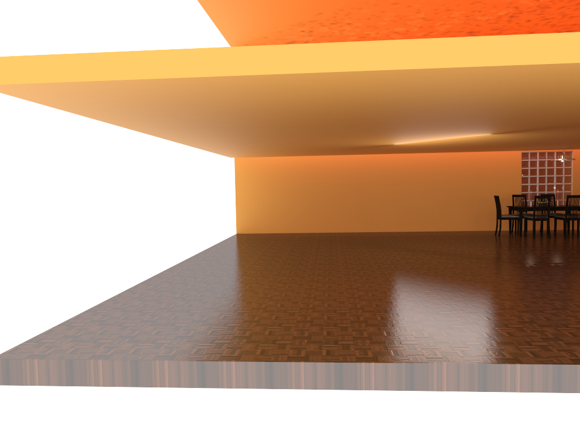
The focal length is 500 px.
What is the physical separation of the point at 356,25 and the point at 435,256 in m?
5.13

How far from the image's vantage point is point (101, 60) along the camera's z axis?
301 centimetres

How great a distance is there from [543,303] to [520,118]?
6.43 ft

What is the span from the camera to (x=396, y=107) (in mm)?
4278

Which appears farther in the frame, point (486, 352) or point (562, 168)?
point (562, 168)

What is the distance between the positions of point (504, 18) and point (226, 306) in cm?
835

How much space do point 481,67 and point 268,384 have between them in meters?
2.24

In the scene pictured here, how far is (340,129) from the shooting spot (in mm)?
5933

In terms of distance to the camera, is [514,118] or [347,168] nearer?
[514,118]

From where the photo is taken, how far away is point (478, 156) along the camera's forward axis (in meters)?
11.0

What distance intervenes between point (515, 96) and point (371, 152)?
20.3 feet

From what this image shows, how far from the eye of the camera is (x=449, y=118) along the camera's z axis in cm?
509

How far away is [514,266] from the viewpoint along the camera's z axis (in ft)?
20.7

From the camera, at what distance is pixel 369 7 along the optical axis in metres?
8.86

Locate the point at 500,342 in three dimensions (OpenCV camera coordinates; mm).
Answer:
(1394, 829, 3318)

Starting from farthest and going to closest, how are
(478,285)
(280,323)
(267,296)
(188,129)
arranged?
(188,129) → (478,285) → (267,296) → (280,323)

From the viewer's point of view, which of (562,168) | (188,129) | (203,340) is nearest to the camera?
(203,340)

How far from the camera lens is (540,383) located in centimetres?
292

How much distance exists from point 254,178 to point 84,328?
780 centimetres

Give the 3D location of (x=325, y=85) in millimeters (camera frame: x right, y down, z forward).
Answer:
(232, -865, 3299)

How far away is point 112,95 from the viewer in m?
3.49

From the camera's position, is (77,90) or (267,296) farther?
(267,296)

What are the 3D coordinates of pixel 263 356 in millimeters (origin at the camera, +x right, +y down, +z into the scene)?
(-168, 870, 3143)
